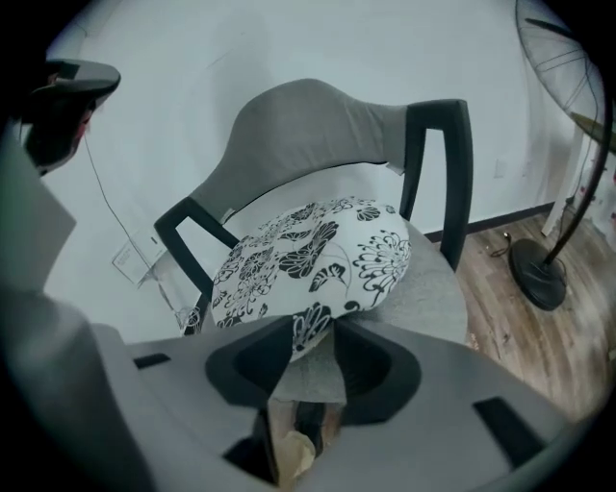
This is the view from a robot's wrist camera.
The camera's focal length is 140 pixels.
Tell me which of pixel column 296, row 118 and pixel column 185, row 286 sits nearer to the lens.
Pixel column 296, row 118.

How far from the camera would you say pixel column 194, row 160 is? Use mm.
Maybe 468 mm.

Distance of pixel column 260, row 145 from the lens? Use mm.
353 mm.

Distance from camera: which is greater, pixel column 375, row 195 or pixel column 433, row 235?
Pixel column 433, row 235 is deeper.

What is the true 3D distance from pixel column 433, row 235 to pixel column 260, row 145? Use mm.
Straight line: 855 mm.

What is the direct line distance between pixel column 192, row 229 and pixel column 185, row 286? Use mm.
Somewhere around 373 mm.

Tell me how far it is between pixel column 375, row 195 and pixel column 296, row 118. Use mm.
Best guess: 383 mm.

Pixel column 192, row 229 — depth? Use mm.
That's 697 mm.

